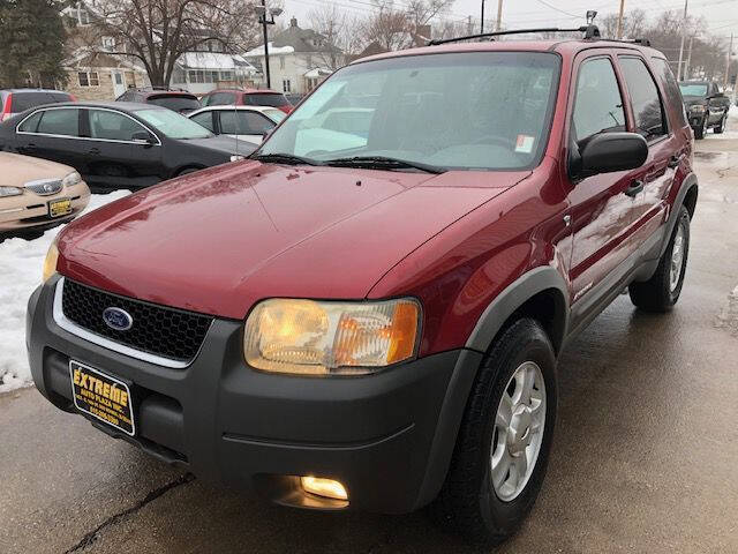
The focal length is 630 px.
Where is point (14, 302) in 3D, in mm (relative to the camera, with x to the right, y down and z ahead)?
(-2563, 188, 4562)

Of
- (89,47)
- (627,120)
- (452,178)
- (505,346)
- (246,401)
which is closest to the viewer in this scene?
(246,401)

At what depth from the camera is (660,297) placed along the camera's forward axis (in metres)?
4.53

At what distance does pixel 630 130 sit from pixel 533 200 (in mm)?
1378

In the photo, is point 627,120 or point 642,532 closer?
point 642,532

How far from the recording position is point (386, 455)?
1.77 metres

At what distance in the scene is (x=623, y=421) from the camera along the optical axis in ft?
10.4

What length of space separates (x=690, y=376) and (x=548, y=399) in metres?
1.68

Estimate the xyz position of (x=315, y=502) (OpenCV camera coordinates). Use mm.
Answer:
(-160, 672, 1881)

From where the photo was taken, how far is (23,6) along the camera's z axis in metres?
33.9

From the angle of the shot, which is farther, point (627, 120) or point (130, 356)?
point (627, 120)

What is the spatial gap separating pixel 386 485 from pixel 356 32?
6498cm

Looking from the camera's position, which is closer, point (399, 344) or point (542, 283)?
point (399, 344)

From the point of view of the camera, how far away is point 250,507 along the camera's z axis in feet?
8.27

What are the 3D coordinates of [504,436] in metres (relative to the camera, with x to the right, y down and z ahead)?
(0.48, 0.57, 2.25)

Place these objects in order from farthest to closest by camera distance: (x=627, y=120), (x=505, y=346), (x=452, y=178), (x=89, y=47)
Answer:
(x=89, y=47)
(x=627, y=120)
(x=452, y=178)
(x=505, y=346)

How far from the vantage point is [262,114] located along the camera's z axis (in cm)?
1103

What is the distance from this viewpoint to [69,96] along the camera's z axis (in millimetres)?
13594

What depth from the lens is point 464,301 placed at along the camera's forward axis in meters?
1.94

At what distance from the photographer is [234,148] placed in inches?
337

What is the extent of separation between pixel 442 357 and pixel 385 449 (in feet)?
1.02

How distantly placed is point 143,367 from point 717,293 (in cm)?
481

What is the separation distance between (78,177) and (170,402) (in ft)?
20.0
